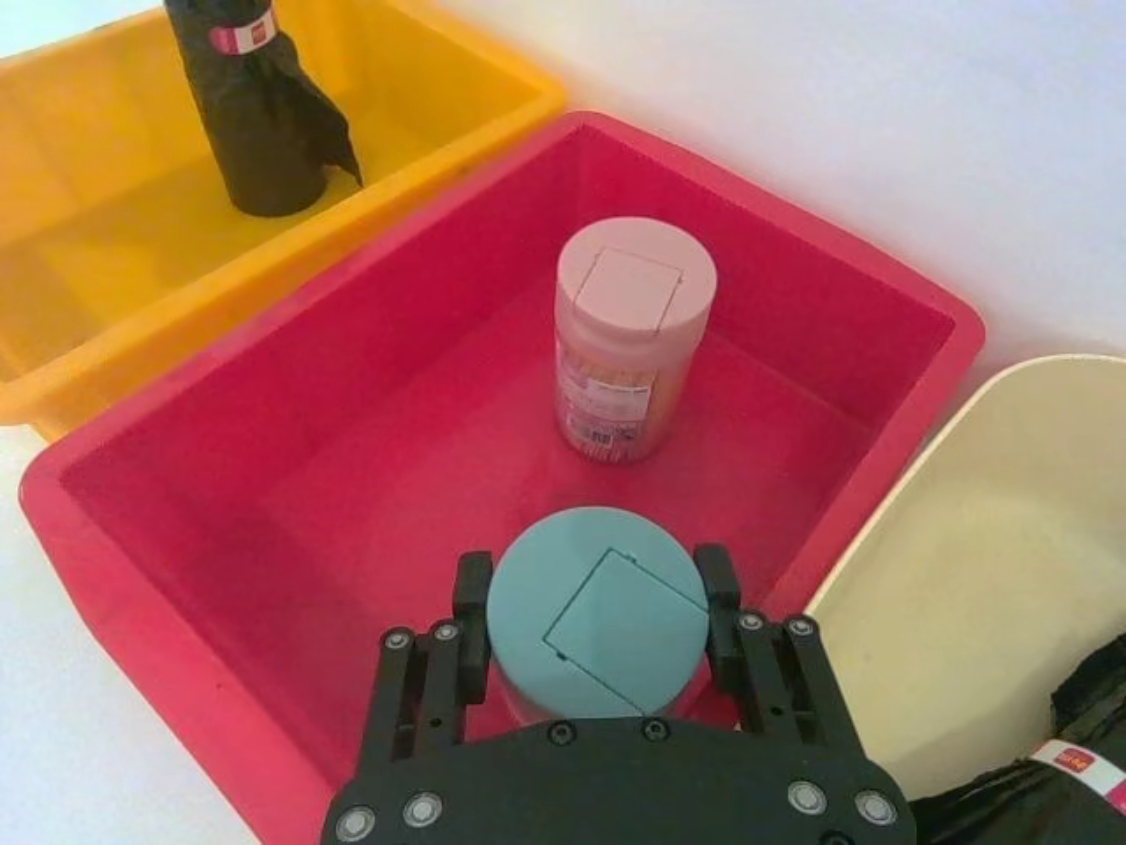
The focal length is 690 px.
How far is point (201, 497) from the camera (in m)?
0.230
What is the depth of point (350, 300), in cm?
23.4
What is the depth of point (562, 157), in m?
0.277
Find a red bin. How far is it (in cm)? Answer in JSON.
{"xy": [843, 344], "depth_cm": 25.8}
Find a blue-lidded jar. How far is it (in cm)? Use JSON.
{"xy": [599, 625], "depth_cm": 13.6}
